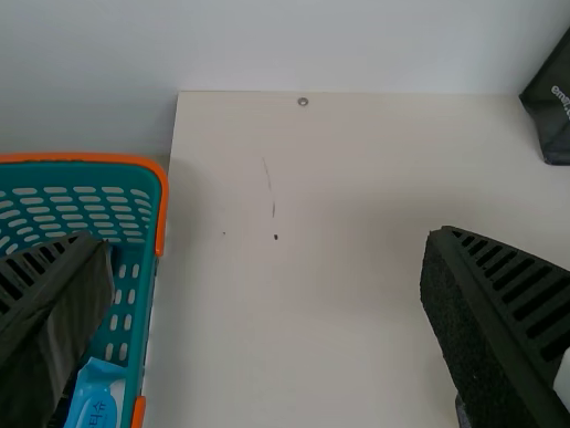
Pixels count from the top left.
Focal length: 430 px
The surface at (225, 12) lies at a distance from the surface at (71, 169) of about 0.250 metres.
The surface at (151, 322) and the surface at (405, 150) differ in depth, and the closer of them is the surface at (151, 322).
The camera depth at the surface at (225, 12) is 0.488 metres.
